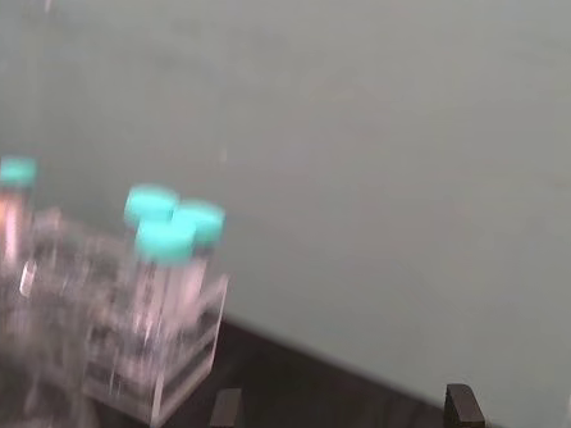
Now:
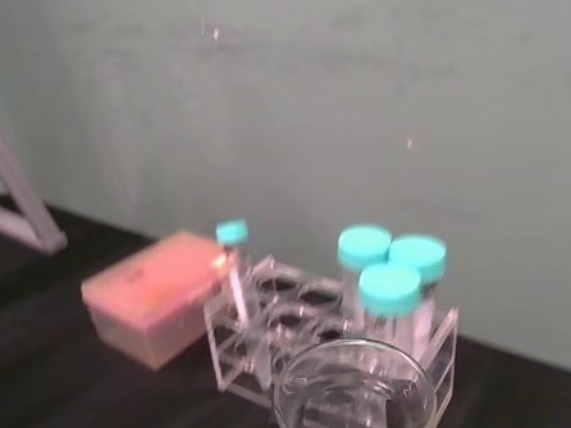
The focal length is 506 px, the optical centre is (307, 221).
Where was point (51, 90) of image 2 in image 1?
out of view
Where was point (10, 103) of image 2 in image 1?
out of view
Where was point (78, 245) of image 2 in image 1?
out of view
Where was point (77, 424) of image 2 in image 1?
out of view
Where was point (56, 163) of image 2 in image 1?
out of view
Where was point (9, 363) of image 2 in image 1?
out of view
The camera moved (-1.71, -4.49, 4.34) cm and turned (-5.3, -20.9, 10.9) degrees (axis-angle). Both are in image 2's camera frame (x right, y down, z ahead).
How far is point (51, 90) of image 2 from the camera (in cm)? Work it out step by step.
Same point in image 1: out of view, so can't triangulate
Estimated depth: about 69.8 cm
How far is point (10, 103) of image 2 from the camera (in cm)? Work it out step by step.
Same point in image 1: out of view, so can't triangulate
Estimated depth: about 78.7 cm
